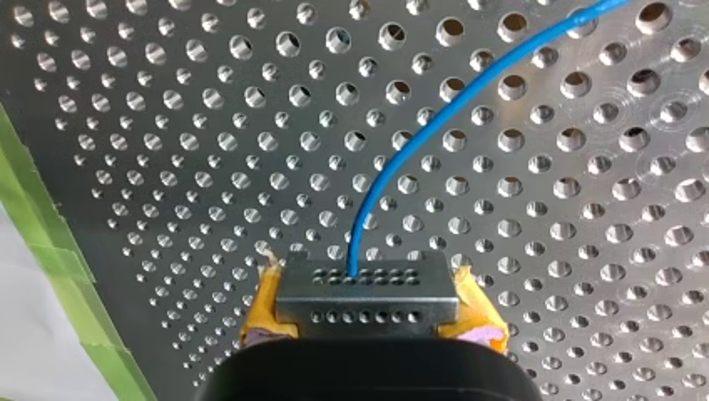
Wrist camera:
How far away from the viewer does point (657, 343) sit? Reply in plain English. Answer: 22.1 centimeters from the camera.
closest to cam between point (500, 258) and point (380, 30)? Reply in plain English. Answer: That would be point (380, 30).
Which is at a greater distance from the camera, point (313, 256) or point (629, 116)? Reply in plain English. Answer: Point (313, 256) lies farther out.
Work out how far point (346, 283) is from the camera's viewpoint. Reply in plain English. Answer: Looks like 11.8 centimeters.
Could you check if point (425, 375) is closer to the camera than 15 centimeters? Answer: Yes.
